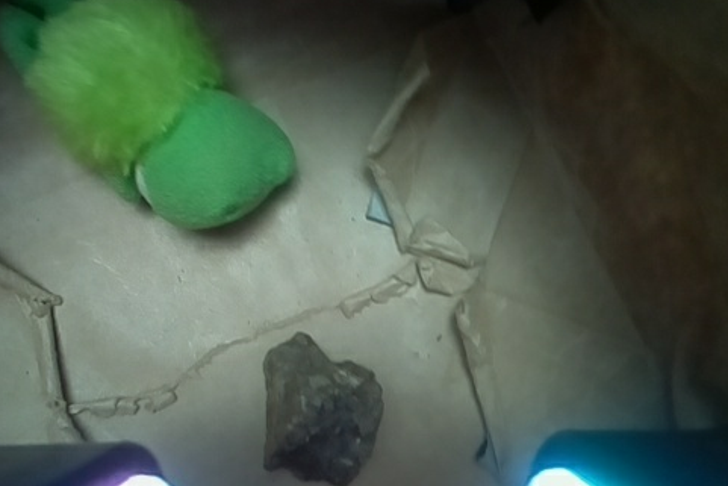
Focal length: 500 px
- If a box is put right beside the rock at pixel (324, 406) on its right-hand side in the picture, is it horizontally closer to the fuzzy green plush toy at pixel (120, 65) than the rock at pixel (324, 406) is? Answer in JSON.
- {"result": "no"}
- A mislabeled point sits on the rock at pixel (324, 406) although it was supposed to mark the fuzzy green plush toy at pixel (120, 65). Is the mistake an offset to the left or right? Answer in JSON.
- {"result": "right"}
